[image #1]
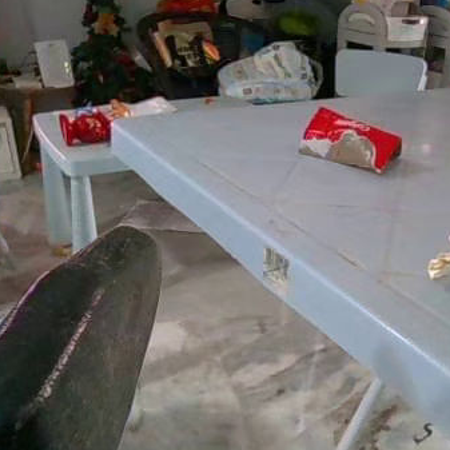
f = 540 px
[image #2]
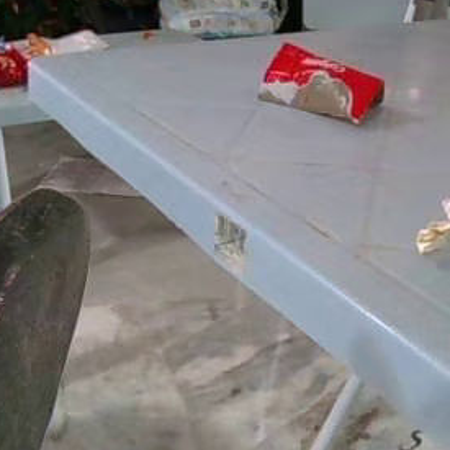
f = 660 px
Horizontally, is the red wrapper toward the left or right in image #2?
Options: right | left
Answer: right
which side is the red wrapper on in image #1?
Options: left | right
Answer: right
